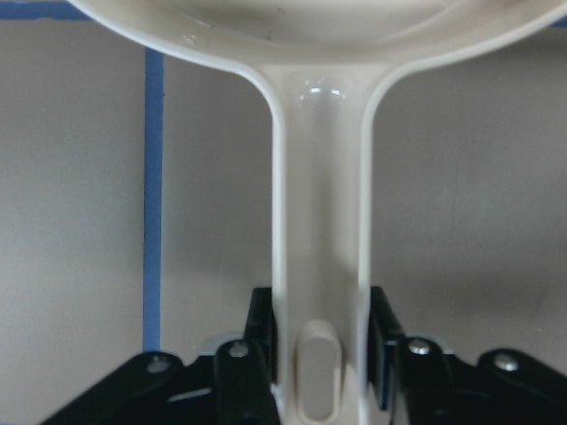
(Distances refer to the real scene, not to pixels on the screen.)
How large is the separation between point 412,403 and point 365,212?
73mm

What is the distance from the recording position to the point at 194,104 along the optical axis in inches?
9.32

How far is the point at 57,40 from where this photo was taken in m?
0.239

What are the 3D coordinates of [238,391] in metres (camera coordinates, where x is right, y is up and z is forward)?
(-0.009, -0.034, 0.086)

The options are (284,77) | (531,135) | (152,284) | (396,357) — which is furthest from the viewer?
(152,284)

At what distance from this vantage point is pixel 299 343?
0.152 m

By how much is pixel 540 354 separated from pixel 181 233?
0.201 m

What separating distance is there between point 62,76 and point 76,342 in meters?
0.147

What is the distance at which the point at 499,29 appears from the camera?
167mm

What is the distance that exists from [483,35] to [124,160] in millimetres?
182

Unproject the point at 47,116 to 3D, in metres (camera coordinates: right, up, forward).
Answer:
(-0.128, 0.052, 0.243)

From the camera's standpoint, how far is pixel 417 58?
0.154 metres

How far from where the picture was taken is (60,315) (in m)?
0.253

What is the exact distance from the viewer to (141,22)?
0.539 feet

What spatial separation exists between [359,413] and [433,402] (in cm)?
7.3

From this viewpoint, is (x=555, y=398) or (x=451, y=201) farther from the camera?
(x=451, y=201)

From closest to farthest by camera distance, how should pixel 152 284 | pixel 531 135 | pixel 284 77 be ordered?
pixel 284 77 < pixel 531 135 < pixel 152 284

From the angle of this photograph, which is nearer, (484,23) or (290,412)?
(290,412)

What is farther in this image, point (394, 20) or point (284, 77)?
point (394, 20)

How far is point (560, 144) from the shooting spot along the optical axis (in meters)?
0.225

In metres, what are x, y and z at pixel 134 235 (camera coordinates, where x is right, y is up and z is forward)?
(-0.081, -0.013, 0.246)

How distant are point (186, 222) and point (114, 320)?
70mm

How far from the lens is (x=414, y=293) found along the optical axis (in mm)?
237
